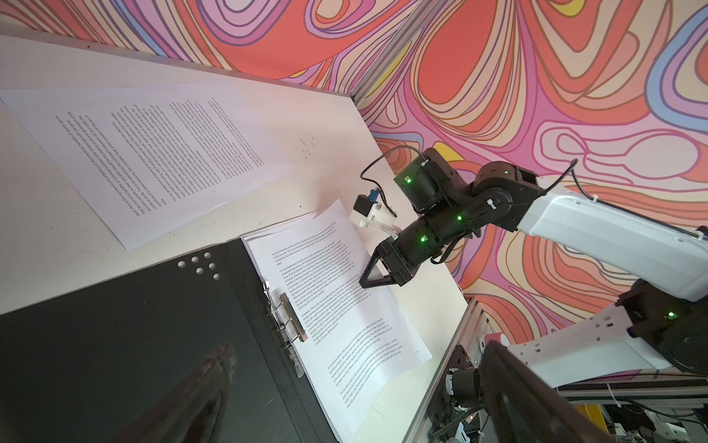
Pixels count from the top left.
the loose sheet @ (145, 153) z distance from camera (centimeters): 34
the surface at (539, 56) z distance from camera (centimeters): 56
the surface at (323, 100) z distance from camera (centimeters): 70
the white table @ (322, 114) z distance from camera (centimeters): 66
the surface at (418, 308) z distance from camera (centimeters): 57
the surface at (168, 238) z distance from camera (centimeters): 32
